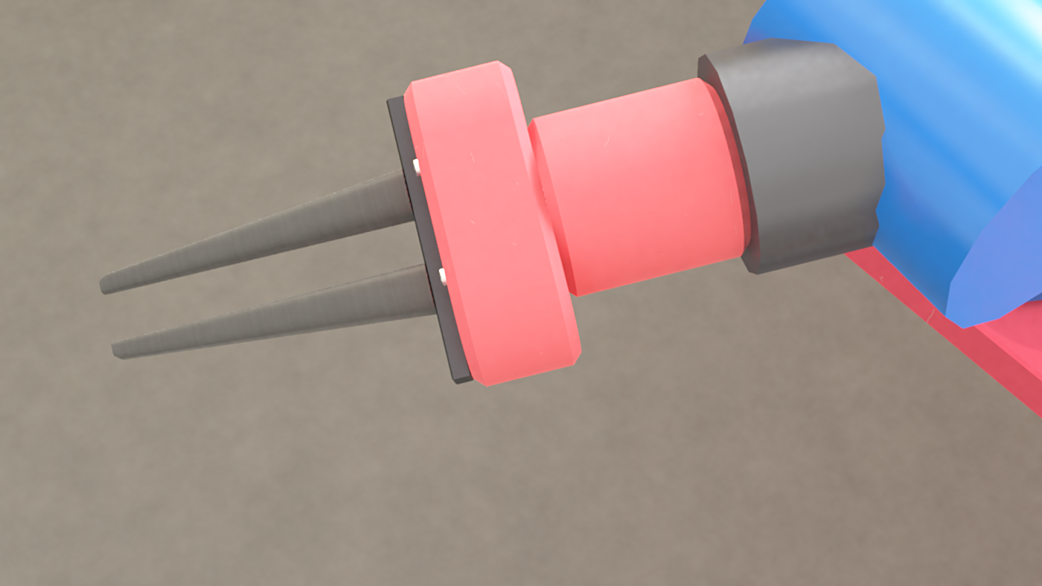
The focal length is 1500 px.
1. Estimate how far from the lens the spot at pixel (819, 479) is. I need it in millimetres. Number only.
1676
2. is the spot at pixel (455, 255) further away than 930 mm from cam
No
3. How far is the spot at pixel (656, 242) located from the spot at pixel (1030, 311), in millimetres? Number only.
432
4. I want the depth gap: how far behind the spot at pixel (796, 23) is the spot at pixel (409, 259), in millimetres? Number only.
1409
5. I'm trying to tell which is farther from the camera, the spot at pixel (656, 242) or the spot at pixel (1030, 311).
spot at pixel (1030, 311)
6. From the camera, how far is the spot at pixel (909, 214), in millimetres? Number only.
425
